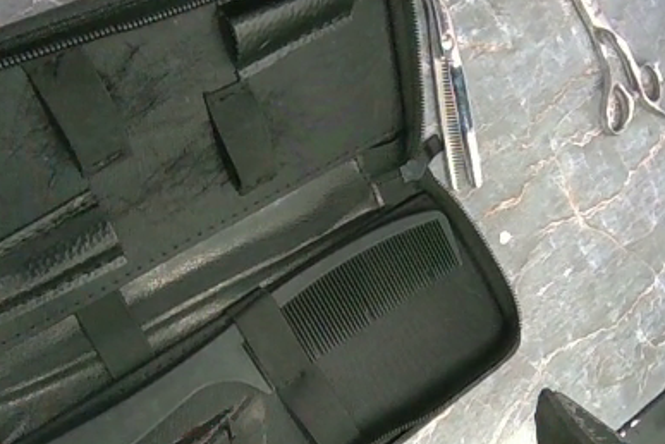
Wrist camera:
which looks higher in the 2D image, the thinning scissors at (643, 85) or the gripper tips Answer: The thinning scissors at (643, 85).
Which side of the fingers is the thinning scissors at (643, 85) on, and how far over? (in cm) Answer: Right: 14.4 cm.
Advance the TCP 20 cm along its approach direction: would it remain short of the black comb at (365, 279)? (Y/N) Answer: N.
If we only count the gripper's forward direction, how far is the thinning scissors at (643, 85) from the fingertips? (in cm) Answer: 28.4 cm.
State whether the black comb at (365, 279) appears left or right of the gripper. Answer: Left.
